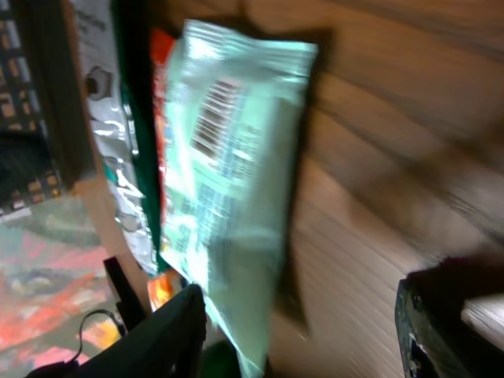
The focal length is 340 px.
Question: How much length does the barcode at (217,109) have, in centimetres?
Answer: roughly 2.4 cm

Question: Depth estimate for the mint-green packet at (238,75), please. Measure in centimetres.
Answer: roughly 10.3 cm

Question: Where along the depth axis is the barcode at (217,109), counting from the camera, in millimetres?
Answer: roughly 105 mm

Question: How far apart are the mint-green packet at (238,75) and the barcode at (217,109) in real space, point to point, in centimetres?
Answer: roughly 1.2 cm

